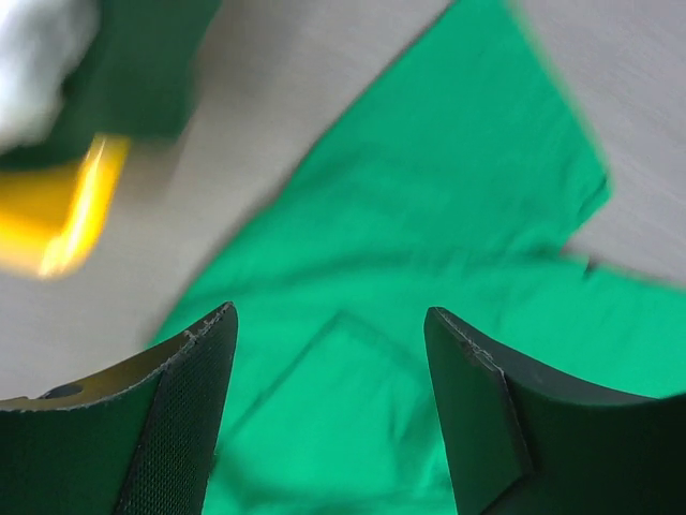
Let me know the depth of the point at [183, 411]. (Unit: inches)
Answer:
Its depth is about 3.7 inches.
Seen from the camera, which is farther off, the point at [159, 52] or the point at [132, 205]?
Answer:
The point at [132, 205] is deeper.
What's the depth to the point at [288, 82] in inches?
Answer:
Looks like 9.2 inches.
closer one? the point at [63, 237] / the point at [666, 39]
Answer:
Pretty sure it's the point at [63, 237].
